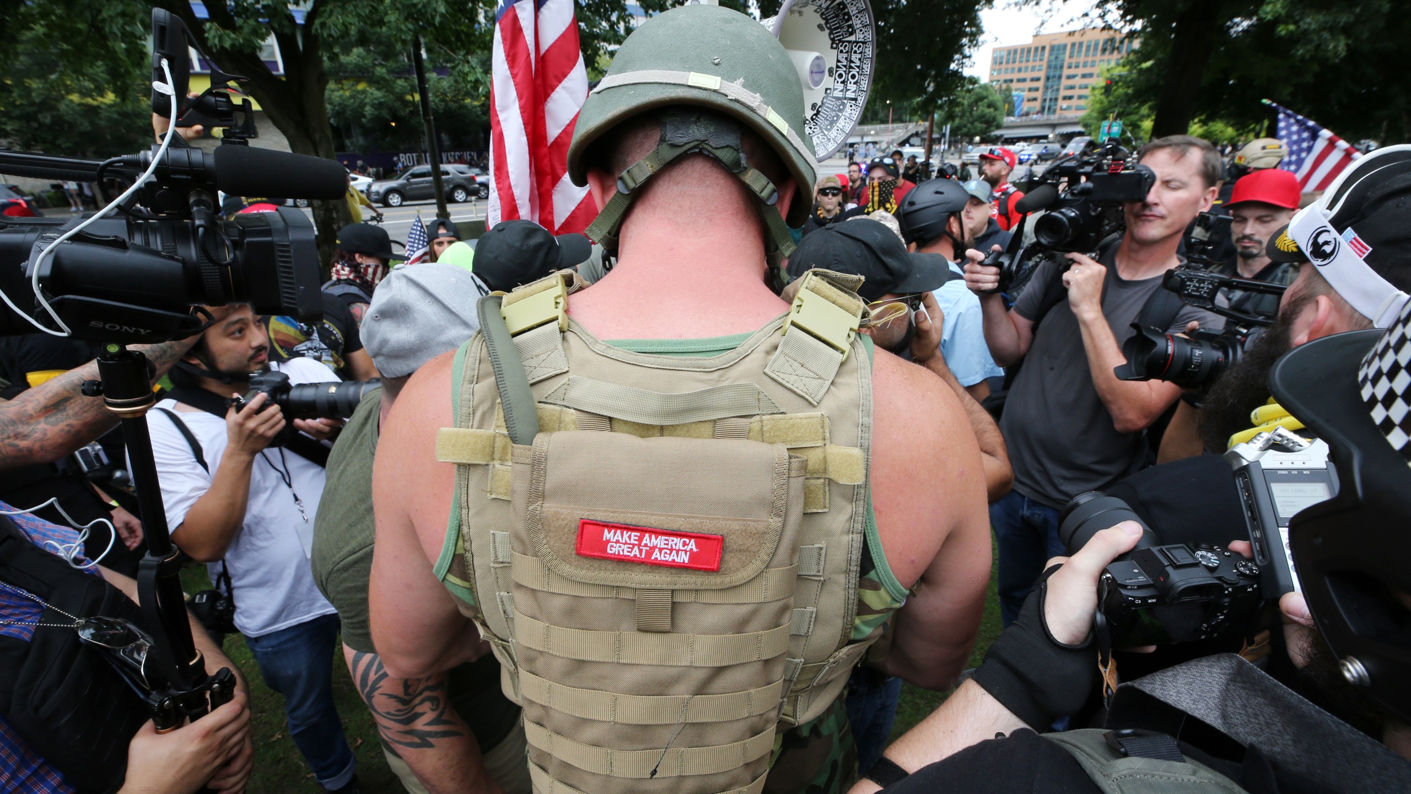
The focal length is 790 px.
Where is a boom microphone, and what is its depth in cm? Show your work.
Location: (248, 172)
Edge pixels: (122, 161), (348, 181)
Span in the image = √((348 − 122)² + (181 − 161)²) = 227 px
Physical span ≈ 20.4 cm
Depth = focal length × physical span ÷ span in the image = 790 × 20.4 ÷ 227 = 71.0 cm
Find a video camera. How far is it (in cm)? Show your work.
Location: (1163, 581)
Edge pixels: (1059, 527), (1250, 623)
Span in the image = √((1250 − 1059)² + (623 − 527)²) = 214 px
Physical span ≈ 16.9 cm
Depth = focal length × physical span ÷ span in the image = 790 × 16.9 ÷ 214 = 62.4 cm
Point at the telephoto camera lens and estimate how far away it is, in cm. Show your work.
Location: (1177, 356)
Edge pixels: (1124, 355), (1238, 356)
Span in the image = √((1238 − 1124)² + (356 − 355)²) = 114 px
Physical span ≈ 14.8 cm
Depth = focal length × physical span ÷ span in the image = 790 × 14.8 ÷ 114 = 102.6 cm
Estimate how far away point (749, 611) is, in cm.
58.7
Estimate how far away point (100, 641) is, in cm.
74.2
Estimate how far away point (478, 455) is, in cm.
61.0
